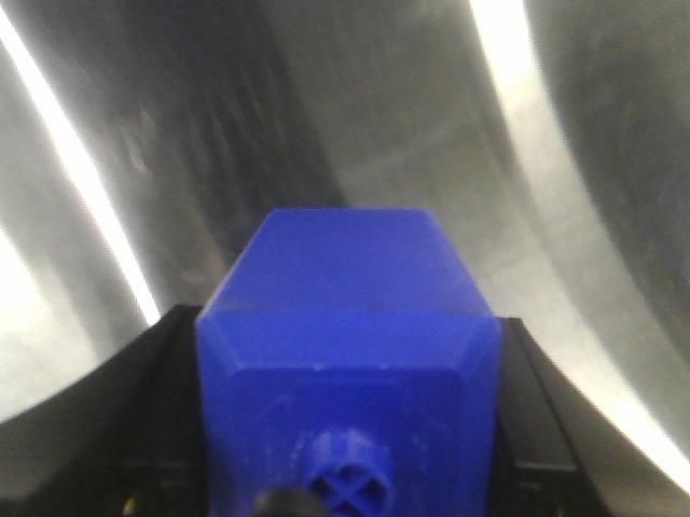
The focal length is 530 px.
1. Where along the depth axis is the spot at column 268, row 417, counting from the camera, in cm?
7.4 cm
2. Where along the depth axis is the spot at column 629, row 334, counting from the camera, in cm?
22.0 cm
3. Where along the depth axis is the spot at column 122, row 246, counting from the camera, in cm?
19.9 cm
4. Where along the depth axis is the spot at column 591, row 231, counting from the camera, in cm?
22.2 cm
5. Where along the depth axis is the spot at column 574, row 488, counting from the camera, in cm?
6.5 cm
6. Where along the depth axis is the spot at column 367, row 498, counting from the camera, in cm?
7.4 cm
